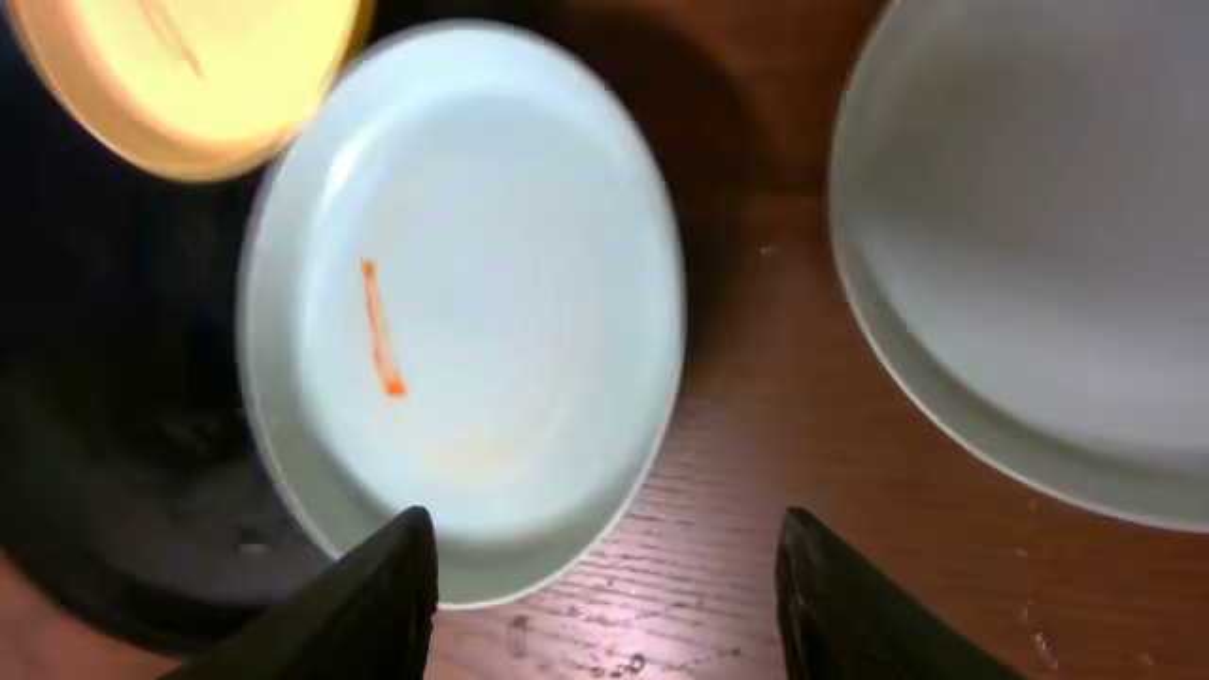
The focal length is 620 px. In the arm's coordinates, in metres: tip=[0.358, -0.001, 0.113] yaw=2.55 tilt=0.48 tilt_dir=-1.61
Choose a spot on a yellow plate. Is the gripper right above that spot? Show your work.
Yellow plate: at (191, 78)
Where the gripper would land: (693, 429)
Offset right in the picture ≈ -0.199 m
Offset up in the picture ≈ 0.133 m
Picture right, in the arm's axes = (cos(yaw), sin(yaw)) = (cos(2.55), sin(2.55)) = (-0.830, 0.558)
Picture up, in the arm's axes = (-sin(yaw), cos(yaw)) = (-0.558, -0.830)
Move = offset right × picture right + offset up × picture up = -0.199 × (-0.830, 0.558) + 0.133 × (-0.558, -0.830) = (0.091, -0.221) m
New position = tip + move = (0.358, -0.001) + (0.091, -0.221) = (0.449, -0.222) m
Length of the move = √(0.091² + (-0.221)²) = 0.239 m
Lined up (within 0.02 m)? 0.239 ≥ 0.02, so no
